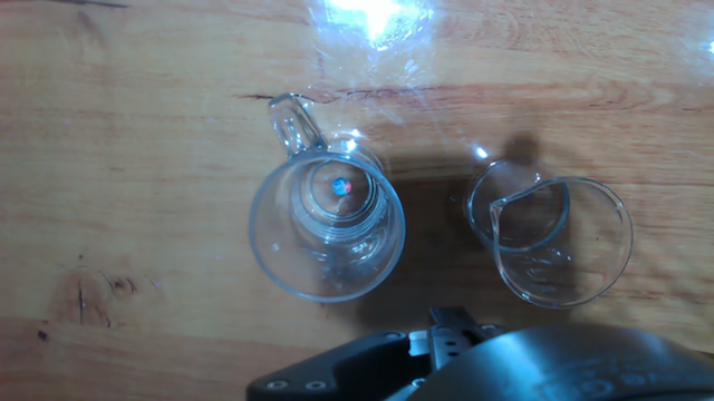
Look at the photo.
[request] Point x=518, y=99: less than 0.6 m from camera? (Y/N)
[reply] Y
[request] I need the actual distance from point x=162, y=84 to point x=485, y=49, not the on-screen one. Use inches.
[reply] About 10.0 in apart.
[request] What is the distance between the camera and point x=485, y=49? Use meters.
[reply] It's 0.390 m away.
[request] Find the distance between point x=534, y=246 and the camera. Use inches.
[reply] Depth: 16.8 in.
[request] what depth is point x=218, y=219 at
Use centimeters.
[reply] I'd estimate 42.9 cm.
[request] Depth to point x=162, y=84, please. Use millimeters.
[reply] Depth: 401 mm.
